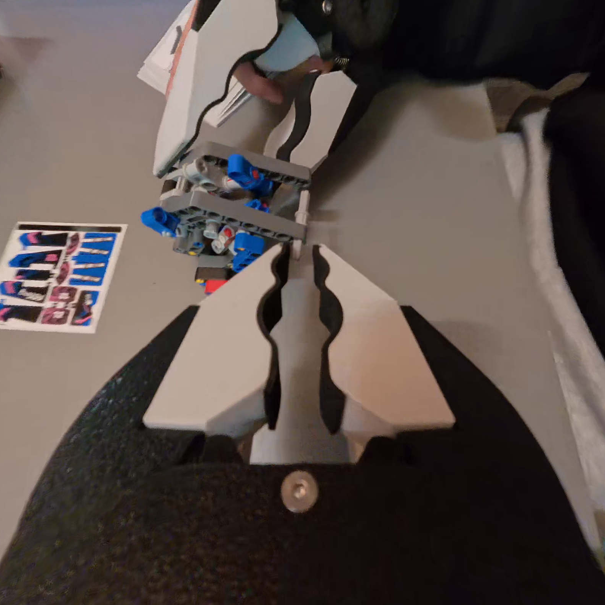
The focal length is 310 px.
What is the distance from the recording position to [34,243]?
0.22 metres

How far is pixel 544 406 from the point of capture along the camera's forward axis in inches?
6.67

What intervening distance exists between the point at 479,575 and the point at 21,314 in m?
0.26

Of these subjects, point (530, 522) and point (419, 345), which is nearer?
point (530, 522)

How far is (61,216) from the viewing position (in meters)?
0.22

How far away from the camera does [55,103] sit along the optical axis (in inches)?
10.12

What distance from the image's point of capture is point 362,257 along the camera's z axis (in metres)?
0.20

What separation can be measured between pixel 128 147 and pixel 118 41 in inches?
5.43

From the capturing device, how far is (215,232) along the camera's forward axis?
0.455ft

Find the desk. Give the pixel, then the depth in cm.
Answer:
[412,199], 21.0 cm

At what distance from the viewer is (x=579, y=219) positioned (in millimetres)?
217

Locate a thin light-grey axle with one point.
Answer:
[301, 215]

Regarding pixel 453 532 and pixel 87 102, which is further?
pixel 87 102

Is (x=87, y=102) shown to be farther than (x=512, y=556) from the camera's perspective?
Yes

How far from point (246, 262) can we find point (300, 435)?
99 mm

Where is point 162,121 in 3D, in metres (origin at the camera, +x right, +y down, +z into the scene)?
(-0.066, -0.086, 0.138)

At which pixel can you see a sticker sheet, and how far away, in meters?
[49,276], 0.210 meters

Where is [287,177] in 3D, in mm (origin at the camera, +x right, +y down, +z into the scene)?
(-8, -65, 152)

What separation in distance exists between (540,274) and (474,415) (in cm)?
22.3

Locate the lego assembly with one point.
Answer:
[231,209]

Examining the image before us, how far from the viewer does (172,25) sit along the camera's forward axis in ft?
0.85
